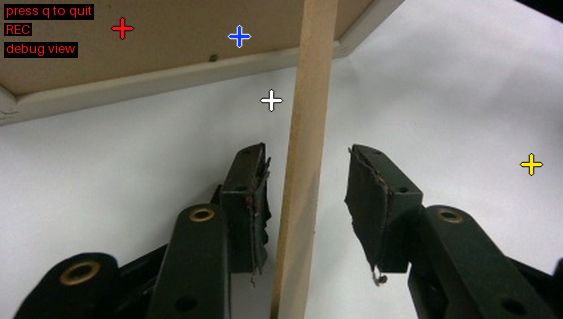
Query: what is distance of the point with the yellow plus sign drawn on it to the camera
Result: 21.8 centimetres
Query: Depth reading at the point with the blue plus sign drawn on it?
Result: 18.0 centimetres
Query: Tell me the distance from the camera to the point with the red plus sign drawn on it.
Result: 14.1 centimetres
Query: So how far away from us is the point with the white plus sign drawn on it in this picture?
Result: 20.8 centimetres
